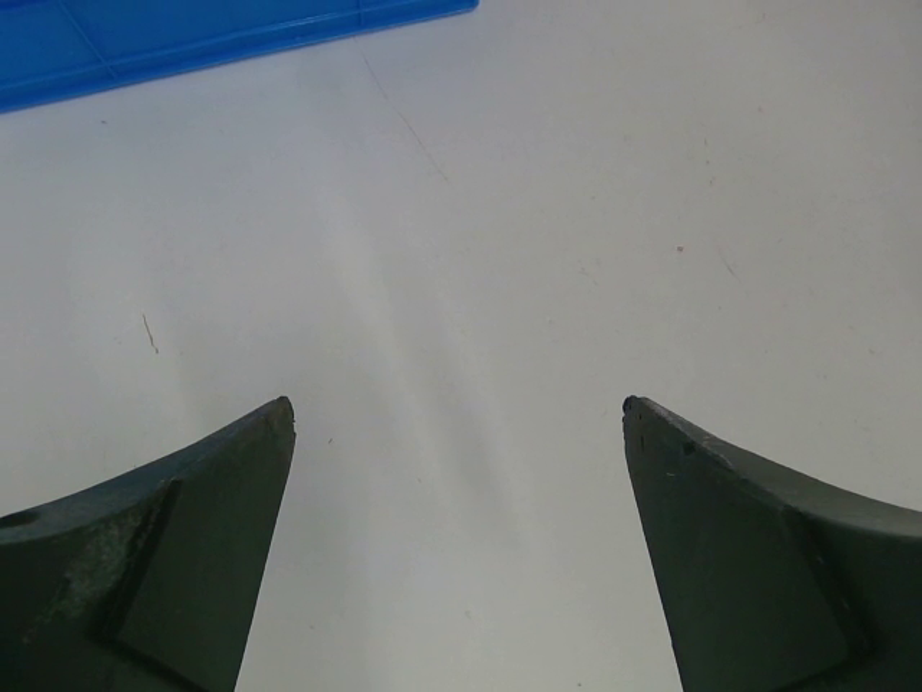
Query: What is the remaining forward travel for the fingers to reach the blue bin located at column 65, row 49?
Result: About 26.3 cm along the axis.
Query: lateral delta fingertips to the blue bin located at column 65, row 49
Result: Approximately 23.2 cm left.
